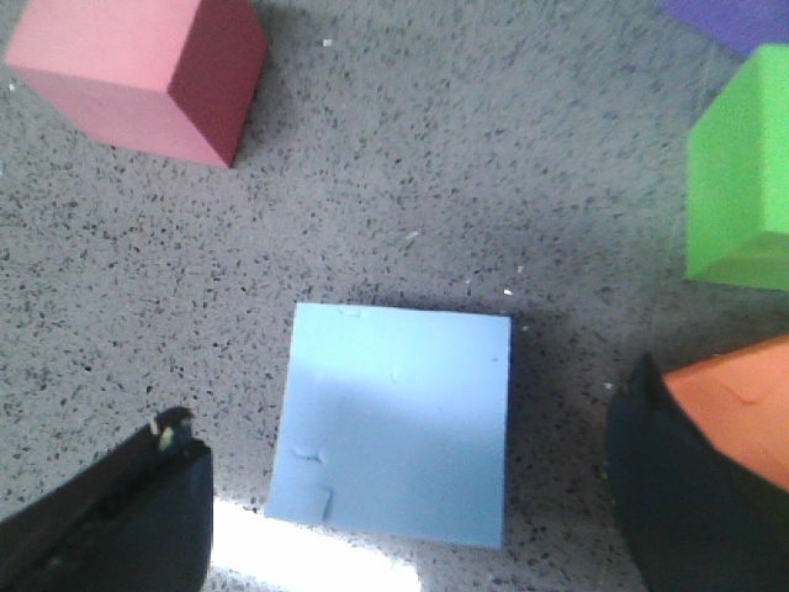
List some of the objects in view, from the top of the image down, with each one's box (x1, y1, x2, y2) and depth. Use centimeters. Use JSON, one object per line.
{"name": "pink cube", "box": [5, 0, 268, 166], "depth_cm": 20.2}
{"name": "green cube", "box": [687, 44, 789, 290], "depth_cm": 18.7}
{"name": "light blue cube", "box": [265, 303, 510, 548], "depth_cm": 16.5}
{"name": "orange block", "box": [664, 335, 789, 491], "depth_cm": 15.8}

